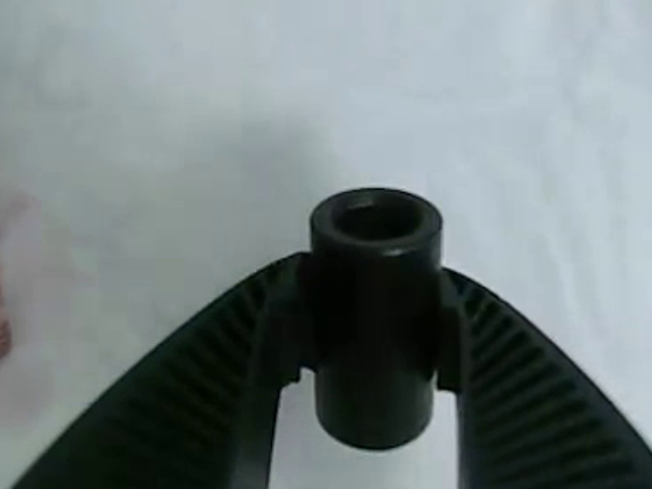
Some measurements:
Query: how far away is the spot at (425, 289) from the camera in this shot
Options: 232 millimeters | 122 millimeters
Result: 122 millimeters
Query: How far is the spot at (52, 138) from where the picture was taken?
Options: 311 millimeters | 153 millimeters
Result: 153 millimeters
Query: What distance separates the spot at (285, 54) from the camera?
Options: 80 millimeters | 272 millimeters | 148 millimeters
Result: 148 millimeters
